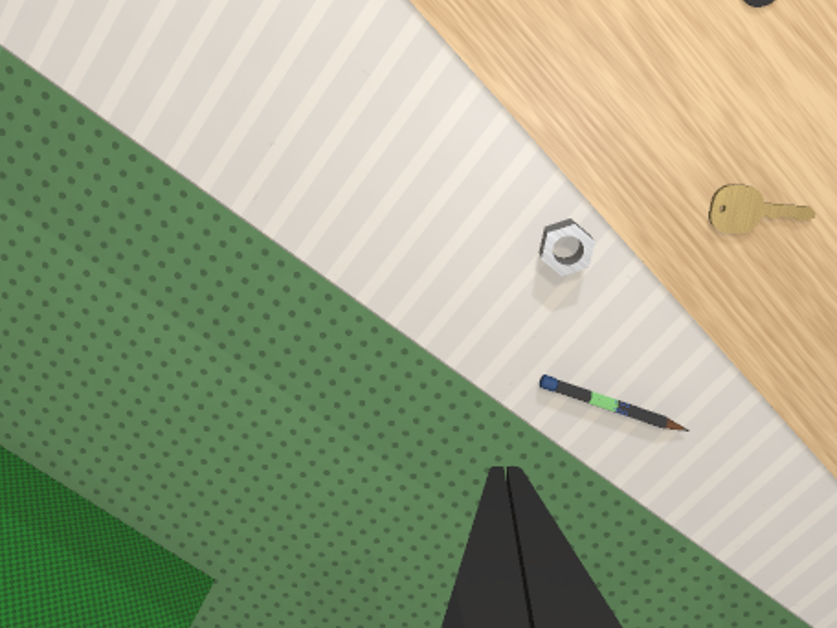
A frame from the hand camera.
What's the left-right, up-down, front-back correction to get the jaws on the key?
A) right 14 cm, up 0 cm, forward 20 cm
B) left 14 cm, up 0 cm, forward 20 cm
A
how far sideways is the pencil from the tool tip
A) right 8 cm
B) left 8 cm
A
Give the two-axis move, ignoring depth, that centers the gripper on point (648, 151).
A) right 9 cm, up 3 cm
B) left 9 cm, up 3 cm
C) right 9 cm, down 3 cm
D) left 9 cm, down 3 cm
A
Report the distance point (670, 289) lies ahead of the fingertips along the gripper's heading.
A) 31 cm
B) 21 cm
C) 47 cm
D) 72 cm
B
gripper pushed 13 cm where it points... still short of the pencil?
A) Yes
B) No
A
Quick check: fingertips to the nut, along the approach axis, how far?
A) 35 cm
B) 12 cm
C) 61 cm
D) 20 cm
D
